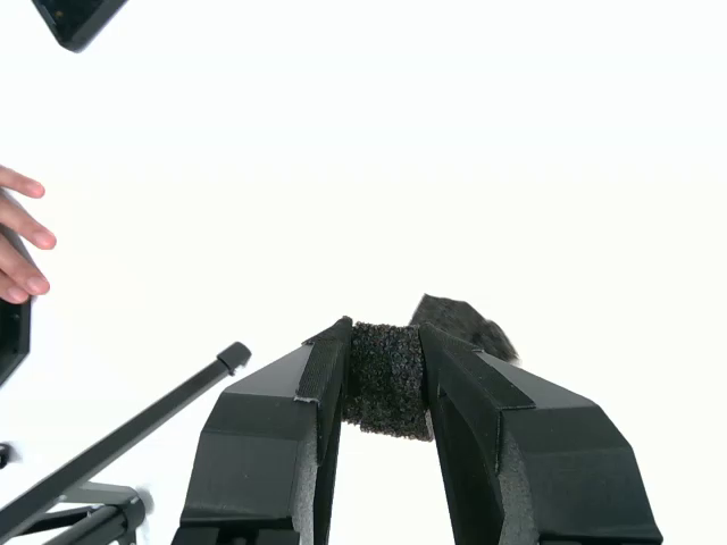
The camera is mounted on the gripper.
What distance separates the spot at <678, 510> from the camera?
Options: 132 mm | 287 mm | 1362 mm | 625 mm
287 mm
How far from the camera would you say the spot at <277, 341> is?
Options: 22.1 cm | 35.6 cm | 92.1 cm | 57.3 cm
35.6 cm
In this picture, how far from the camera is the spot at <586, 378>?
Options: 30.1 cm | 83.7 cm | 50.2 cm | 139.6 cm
30.1 cm
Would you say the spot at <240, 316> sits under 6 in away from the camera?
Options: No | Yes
No
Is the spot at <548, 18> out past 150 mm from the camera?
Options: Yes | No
Yes
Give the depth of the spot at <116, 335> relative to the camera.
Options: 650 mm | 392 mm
392 mm
